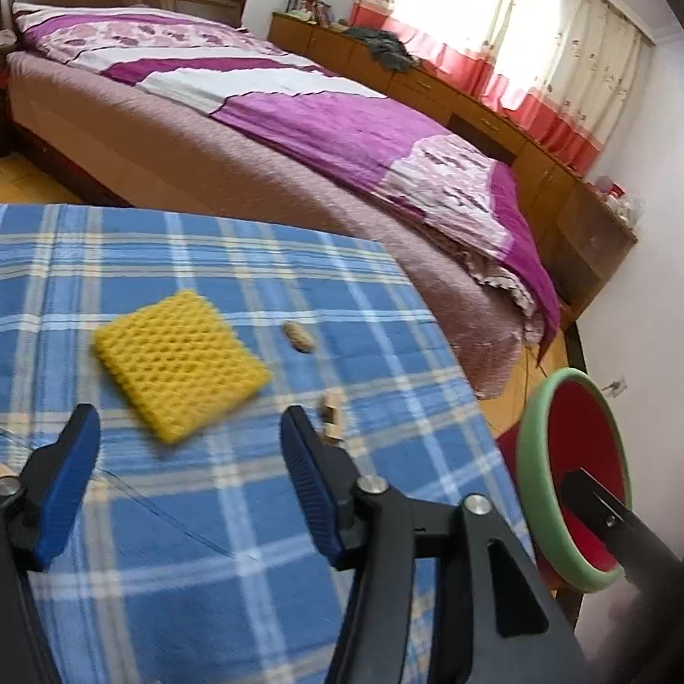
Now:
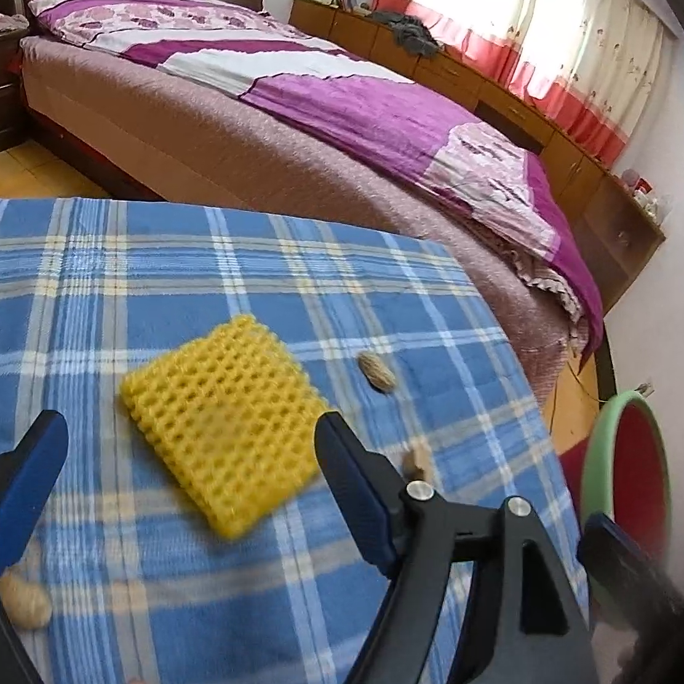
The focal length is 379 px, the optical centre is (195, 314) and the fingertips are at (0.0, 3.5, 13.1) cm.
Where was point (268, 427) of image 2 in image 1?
[201, 366]
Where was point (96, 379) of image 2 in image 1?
[76, 333]
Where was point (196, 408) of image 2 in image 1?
[147, 350]
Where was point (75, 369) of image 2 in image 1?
[61, 327]
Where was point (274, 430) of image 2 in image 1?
[205, 369]
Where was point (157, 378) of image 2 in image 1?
[119, 329]
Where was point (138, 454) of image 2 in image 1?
[104, 384]
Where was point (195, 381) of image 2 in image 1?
[147, 332]
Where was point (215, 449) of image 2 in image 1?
[160, 380]
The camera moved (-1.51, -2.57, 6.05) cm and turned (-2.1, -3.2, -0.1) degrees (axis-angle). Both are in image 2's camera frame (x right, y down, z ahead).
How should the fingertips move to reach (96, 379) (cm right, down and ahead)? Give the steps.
Match in image 1: (76, 333)
Lens distortion: small
Corrected for the turn = (76, 333) rotated by (2.1, 3.2, 0.1) degrees = (99, 319)
Shift in y = 319 − 379 = -60 px
Pixels from centre = 319 − 314 = 5 px
Depth = (focal length × move down − pixels from centre × move ahead) ÷ shift = (379 × (-2.57) − 5 × 6.05) ÷ (-60) = (-974.03 − 30.25) ÷ (-60) = -1004.28 ÷ (-60) = 16.7 cm
Right of the camera ≈ -4.5 cm
Down from the camera ≈ 3.0 cm
Offset = (right, down, depth) − fingertips = (-4.5, 3.0, 16.7) − (0.0, 3.5, 13.1) = (-4.5, -0.5, 3.6) cm
If I closed now, would that point be between the fingertips? no
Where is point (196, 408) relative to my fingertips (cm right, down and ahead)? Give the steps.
Match in image 1: (147, 350)
Lens distortion: small
Corrected for the turn = (147, 350) rotated by (2.1, 3.2, 0.1) degrees = (168, 336)
Shift in y = 336 − 408 = -72 px
Pixels from centre = 336 − 314 = 22 px
Depth = (focal length × move down − pixels from centre × move ahead) ÷ shift = (379 × (-2.57) − 22 × 6.05) ÷ (-72) = (-974.03 − 133.1) ÷ (-72) = -1107.13 ÷ (-72) = 15.4 cm
Right of the camera = (x − centre x) × depth ÷ focal length = (196 − 195) × 15.4 ÷ 379 = 0.0 cm
Down from the camera = (y − centre y) × depth ÷ focal length = (408 − 314) × 15.4 ÷ 379 = 3.8 cm
Offset = (right, down, depth) − fingertips = (0.0, 3.8, 15.4) − (0.0, 3.5, 13.1) = (0.0, 0.3, 2.3) cm
If I closed now, would that point be between the fingertips? no
